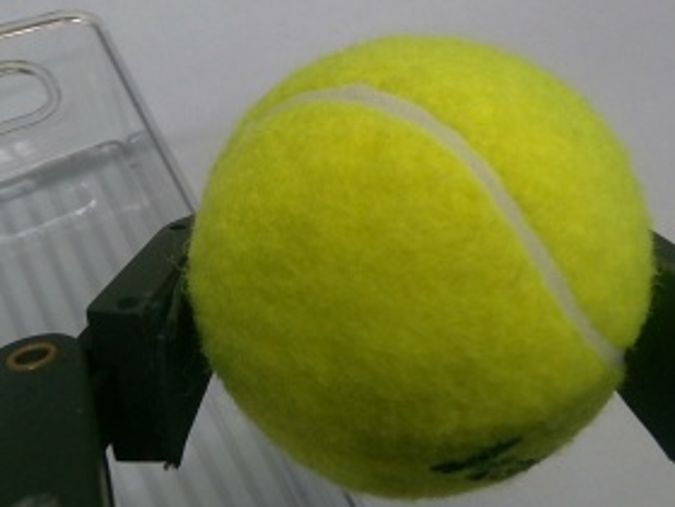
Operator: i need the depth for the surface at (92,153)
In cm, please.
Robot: 24.3 centimetres
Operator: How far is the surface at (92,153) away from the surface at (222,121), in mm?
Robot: 62 millimetres
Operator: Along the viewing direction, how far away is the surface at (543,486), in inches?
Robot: 8.6 inches
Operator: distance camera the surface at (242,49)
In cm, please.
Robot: 27.8 centimetres
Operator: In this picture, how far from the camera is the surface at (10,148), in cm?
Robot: 23.2 centimetres
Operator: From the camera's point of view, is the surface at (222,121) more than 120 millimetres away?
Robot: yes
